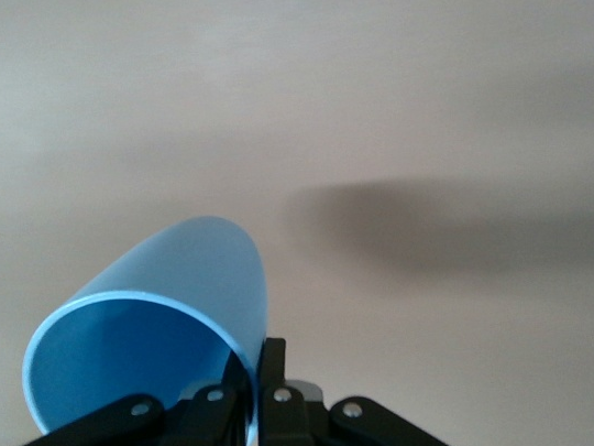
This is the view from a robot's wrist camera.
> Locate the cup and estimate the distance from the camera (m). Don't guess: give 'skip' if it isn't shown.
(x=156, y=318), 0.21 m
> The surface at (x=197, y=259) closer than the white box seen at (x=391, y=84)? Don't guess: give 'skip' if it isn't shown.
skip
